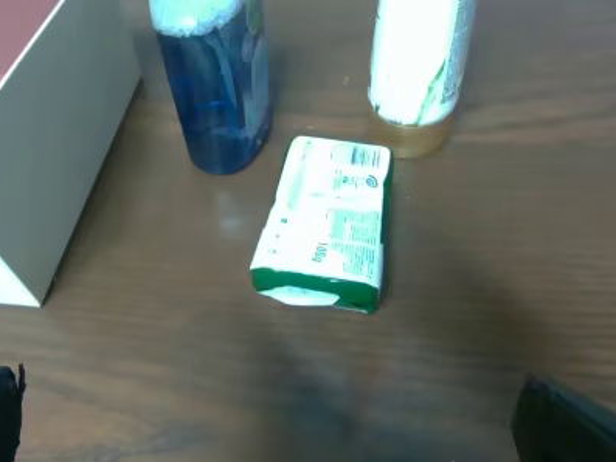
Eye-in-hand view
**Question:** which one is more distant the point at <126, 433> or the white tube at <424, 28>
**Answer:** the white tube at <424, 28>

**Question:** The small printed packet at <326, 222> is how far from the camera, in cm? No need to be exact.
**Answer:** 23 cm

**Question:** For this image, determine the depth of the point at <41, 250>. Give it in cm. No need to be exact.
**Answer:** 23 cm

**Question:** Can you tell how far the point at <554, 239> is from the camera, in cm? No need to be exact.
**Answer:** 26 cm

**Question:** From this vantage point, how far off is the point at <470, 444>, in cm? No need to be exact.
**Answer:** 20 cm

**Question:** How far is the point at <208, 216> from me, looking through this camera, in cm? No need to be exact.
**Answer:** 27 cm

